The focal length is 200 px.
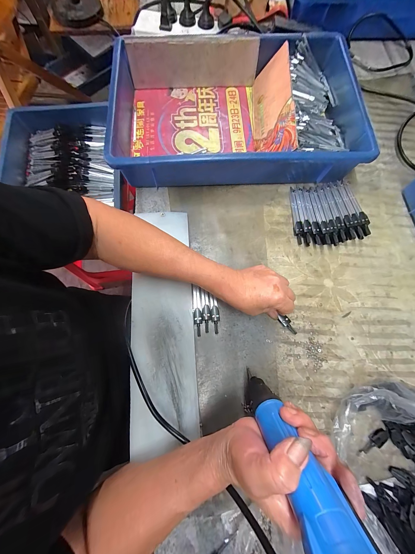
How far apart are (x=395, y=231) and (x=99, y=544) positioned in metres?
0.577

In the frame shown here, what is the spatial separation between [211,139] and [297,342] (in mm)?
405

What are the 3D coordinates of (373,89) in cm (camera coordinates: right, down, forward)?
(35.8, -40.6, 43.8)

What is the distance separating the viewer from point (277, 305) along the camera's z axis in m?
0.262

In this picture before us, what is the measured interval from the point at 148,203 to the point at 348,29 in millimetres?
593

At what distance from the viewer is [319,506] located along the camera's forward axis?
0.131 meters

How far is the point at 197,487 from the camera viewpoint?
0.194m

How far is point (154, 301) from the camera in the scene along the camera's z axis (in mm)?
311

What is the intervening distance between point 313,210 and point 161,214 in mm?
264

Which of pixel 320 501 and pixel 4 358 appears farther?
pixel 4 358

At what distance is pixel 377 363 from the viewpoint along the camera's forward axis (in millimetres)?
308

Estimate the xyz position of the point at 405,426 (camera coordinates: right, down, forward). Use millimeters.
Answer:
(271, 204, 276)

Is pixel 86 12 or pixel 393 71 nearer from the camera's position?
pixel 393 71

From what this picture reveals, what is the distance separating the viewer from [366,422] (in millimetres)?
285

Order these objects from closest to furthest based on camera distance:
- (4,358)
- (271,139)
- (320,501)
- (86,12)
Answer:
1. (320,501)
2. (4,358)
3. (271,139)
4. (86,12)

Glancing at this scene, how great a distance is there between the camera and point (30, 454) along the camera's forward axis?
0.161 meters

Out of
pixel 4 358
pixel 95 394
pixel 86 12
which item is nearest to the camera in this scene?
pixel 4 358

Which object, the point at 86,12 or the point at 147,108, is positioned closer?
the point at 147,108

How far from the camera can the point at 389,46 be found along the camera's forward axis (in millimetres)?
459

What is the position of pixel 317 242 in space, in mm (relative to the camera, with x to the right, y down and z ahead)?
(186, -58, 343)

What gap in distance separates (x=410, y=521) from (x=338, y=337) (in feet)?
0.694

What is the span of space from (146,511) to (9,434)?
149 mm

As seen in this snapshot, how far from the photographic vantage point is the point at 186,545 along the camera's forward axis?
24.7 cm
